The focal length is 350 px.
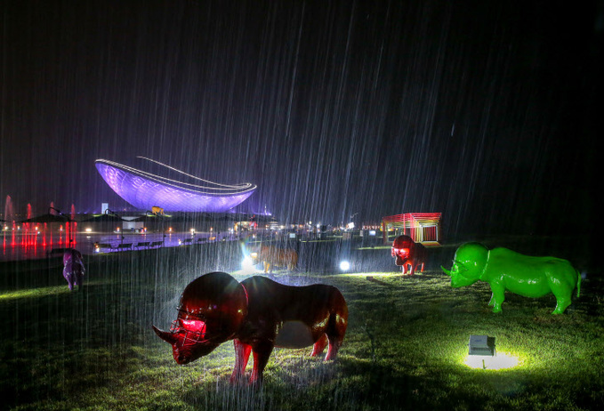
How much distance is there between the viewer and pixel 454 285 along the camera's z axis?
307 inches

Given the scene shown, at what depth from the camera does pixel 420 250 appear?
13.6m

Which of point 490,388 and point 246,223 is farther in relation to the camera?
point 246,223

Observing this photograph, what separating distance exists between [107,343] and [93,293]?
16.2 feet

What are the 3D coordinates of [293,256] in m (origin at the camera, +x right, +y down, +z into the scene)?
(-0.34, 2.15, 14.70)

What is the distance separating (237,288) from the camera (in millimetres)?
3682

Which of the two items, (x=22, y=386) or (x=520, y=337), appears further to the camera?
(x=520, y=337)

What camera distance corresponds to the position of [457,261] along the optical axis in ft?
25.5

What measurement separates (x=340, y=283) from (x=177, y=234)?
105ft

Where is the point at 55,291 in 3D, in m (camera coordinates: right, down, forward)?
(-7.41, 2.58, 10.50)

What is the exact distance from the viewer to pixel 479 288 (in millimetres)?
10555

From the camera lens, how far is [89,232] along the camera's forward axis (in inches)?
1538

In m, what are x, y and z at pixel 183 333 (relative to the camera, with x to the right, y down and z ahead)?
(-1.16, 1.26, 3.44)

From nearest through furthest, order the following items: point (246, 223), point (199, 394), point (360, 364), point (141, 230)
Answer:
point (199, 394) < point (360, 364) < point (141, 230) < point (246, 223)

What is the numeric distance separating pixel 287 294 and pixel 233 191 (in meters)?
72.4

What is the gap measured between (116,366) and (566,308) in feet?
28.2

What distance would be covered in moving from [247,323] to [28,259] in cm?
1834

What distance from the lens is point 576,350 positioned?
5.48m

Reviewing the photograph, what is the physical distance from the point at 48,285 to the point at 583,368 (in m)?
13.9

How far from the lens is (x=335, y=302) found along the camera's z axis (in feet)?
15.2

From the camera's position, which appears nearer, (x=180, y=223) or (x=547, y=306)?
(x=547, y=306)

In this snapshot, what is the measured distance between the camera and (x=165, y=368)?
5.05 m

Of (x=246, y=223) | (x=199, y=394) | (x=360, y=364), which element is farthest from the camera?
(x=246, y=223)
